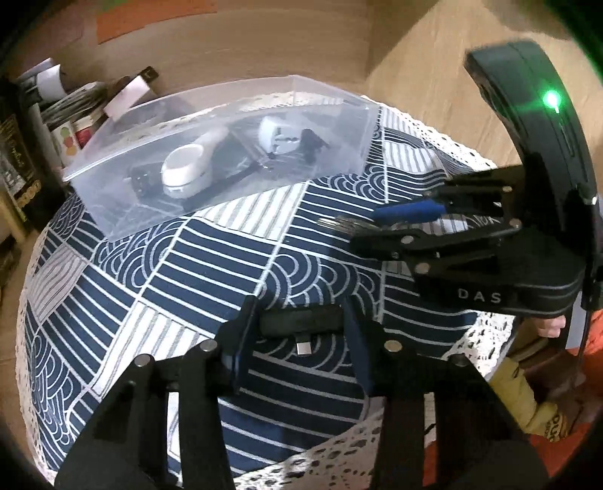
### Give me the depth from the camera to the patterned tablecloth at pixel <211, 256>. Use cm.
I'd estimate 15 cm.

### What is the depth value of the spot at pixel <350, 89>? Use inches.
It's about 17 in away.

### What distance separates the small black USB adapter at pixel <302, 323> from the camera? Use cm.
That's 11 cm.

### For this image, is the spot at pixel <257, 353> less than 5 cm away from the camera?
no

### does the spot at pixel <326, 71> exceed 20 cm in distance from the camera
yes

